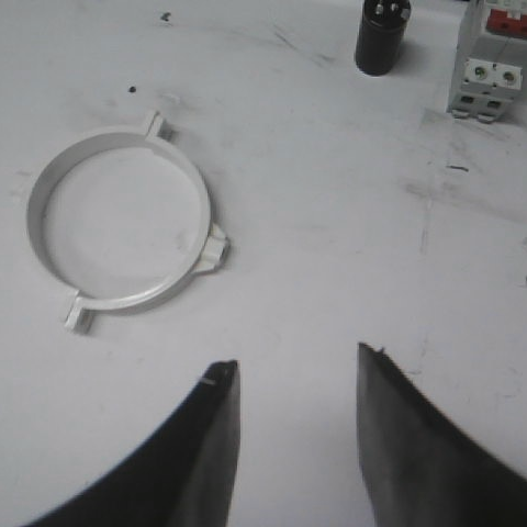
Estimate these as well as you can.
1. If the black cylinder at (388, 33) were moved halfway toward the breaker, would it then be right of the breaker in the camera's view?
no
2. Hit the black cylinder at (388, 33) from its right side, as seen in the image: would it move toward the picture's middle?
yes
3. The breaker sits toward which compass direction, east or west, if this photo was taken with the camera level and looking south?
west
